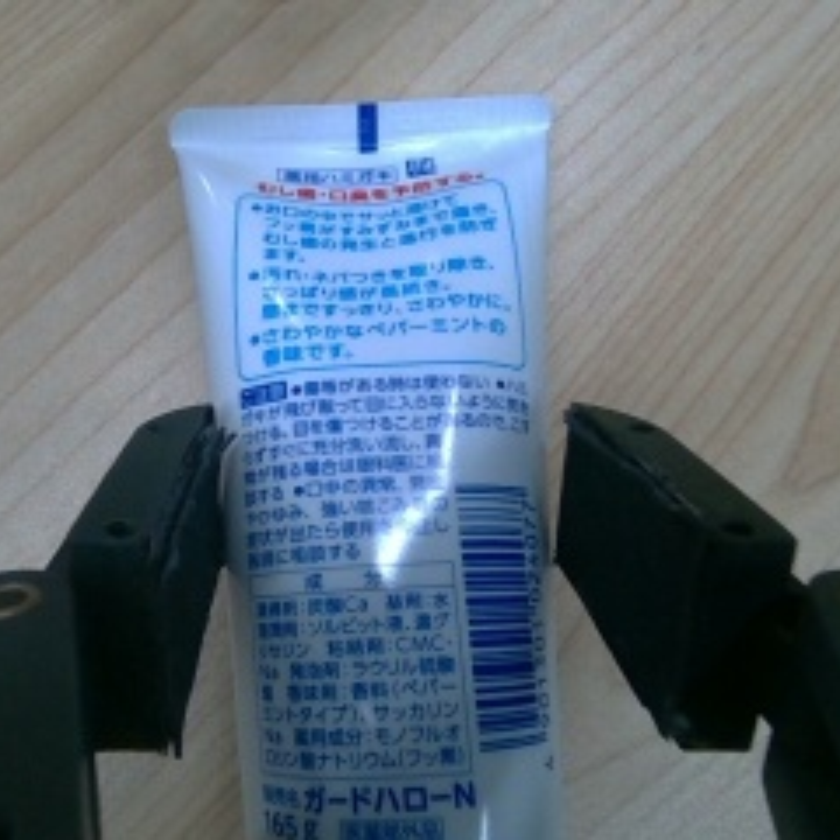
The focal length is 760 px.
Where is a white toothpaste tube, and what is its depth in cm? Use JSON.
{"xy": [369, 201], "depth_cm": 11.5}
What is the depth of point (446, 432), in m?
0.099
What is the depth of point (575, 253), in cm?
12.8
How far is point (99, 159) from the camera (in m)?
0.132
